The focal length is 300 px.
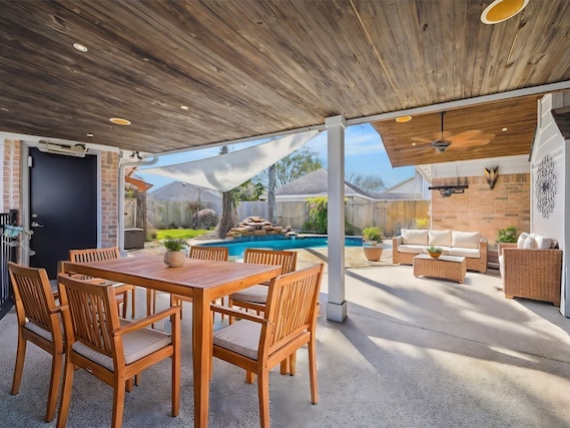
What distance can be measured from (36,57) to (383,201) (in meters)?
10.9

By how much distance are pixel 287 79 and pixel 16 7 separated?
68.8 inches

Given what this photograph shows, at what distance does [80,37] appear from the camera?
2.01 meters

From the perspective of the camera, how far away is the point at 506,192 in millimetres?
6878

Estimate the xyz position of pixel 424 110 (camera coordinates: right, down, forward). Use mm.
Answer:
(1507, -1116, 3167)

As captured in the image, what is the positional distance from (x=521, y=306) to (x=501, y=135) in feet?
11.2

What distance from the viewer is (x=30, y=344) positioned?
2.83 meters

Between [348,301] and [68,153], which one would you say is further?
[68,153]

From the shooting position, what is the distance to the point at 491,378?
2.22 meters

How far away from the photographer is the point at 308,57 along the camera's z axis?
2.20 metres

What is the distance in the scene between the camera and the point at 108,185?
539 centimetres

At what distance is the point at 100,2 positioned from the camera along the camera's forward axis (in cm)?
166

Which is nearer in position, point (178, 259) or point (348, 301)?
point (178, 259)

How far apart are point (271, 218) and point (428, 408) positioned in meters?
12.3

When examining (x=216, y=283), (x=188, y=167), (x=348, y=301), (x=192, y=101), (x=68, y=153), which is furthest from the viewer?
(x=188, y=167)

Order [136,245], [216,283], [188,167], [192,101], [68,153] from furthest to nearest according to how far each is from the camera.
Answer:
[136,245]
[188,167]
[68,153]
[192,101]
[216,283]

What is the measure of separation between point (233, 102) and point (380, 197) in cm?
1436

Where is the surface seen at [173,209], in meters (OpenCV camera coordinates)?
(-4.55, -0.17, 12.37)

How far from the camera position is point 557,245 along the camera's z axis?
3954 mm

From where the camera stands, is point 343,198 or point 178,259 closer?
point 178,259

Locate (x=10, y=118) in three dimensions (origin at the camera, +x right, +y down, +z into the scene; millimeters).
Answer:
(-3348, -1163, 3745)

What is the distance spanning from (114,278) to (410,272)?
17.1 feet

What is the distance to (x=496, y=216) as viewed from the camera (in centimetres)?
697
